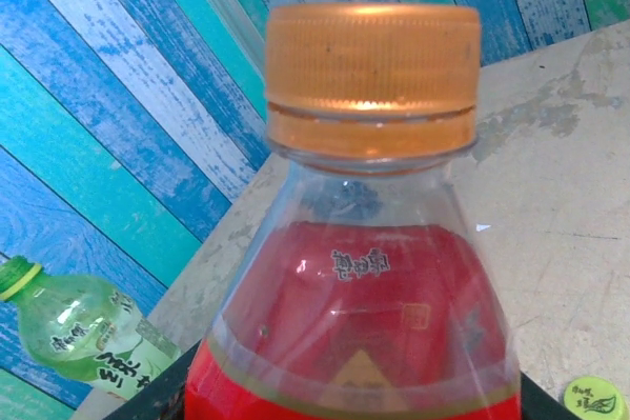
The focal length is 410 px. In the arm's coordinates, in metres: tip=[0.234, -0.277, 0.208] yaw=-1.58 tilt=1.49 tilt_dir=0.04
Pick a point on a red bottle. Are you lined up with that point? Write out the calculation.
Red bottle: at (359, 336)
Going straight down, the gripper lands: below the picture
Gap right in the picture: about 0.019 m
Gap up in the picture: about -0.026 m, ignoring height (the point only appears above the landing spot because of the viewpoint)
Picture right, in the arm's axes = (cos(yaw), sin(yaw)) = (cos(-1.58), sin(-1.58)) = (-0.009, -1.000)
Picture up, in the arm's axes = (-sin(yaw), cos(yaw)) = (1.000, -0.009)
Move = gap right * picture right + gap up * picture up = 0.019 * (-0.009, -1.000) + (-0.026) * (1.000, -0.009) = (-0.026, -0.019) m
Target = tip + move = (0.234, -0.277) + (-0.026, -0.019) = (0.208, -0.296) m
Distance to move = sqrt((-0.026)^2 + (-0.019)^2) = 0.032 m
Lined up (within 0.02 m)? 0.032 >= 0.02, so no
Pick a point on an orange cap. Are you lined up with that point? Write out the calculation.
Orange cap: at (372, 81)
Going straight down, the gripper lands: below the picture
Gap right in the picture: about 0.036 m
Gap up in the picture: about -0.017 m, ignoring height (the point only appears above the landing spot because of the viewpoint)
Picture right, in the arm's axes = (cos(yaw), sin(yaw)) = (cos(-1.58), sin(-1.58)) = (-0.009, -1.000)
Picture up, in the arm's axes = (-sin(yaw), cos(yaw)) = (1.000, -0.009)
Move = gap right * picture right + gap up * picture up = 0.036 * (-0.009, -1.000) + (-0.017) * (1.000, -0.009) = (-0.017, -0.036) m
Target = tip + move = (0.234, -0.277) + (-0.017, -0.036) = (0.217, -0.313) m
Distance to move = sqrt((-0.017)^2 + (-0.036)^2) = 0.040 m
Lined up (within 0.02 m)? 0.040 >= 0.02, so no
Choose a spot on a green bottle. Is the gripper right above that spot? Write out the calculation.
Green bottle: at (82, 328)
Going straight down, the gripper lands: below the picture
Gap right in the picture: about -0.224 m
Gap up in the picture: about 0.122 m
Picture right, in the arm's axes = (cos(yaw), sin(yaw)) = (cos(-1.58), sin(-1.58)) = (-0.009, -1.000)
Picture up, in the arm's axes = (-sin(yaw), cos(yaw)) = (1.000, -0.009)
Move = gap right * picture right + gap up * picture up = -0.224 * (-0.009, -1.000) + 0.122 * (1.000, -0.009) = (0.124, 0.223) m
Target = tip + move = (0.234, -0.277) + (0.124, 0.223) = (0.358, -0.054) m
Distance to move = sqrt(0.124^2 + 0.223^2) = 0.255 m
Lined up (within 0.02 m)? 0.255 >= 0.02, so no
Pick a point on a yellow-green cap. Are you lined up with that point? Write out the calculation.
Yellow-green cap: at (592, 399)
Going straight down, the gripper lands: below the picture
Gap right in the picture: about 0.049 m
Gap up in the picture: about 0.068 m
Picture right, in the arm's axes = (cos(yaw), sin(yaw)) = (cos(-1.58), sin(-1.58)) = (-0.009, -1.000)
Picture up, in the arm's axes = (-sin(yaw), cos(yaw)) = (1.000, -0.009)
Move = gap right * picture right + gap up * picture up = 0.049 * (-0.009, -1.000) + 0.068 * (1.000, -0.009) = (0.068, -0.050) m
Target = tip + move = (0.234, -0.277) + (0.068, -0.050) = (0.302, -0.327) m
Distance to move = sqrt(0.068^2 + (-0.050)^2) = 0.084 m
Lined up (within 0.02 m)? 0.084 >= 0.02, so no
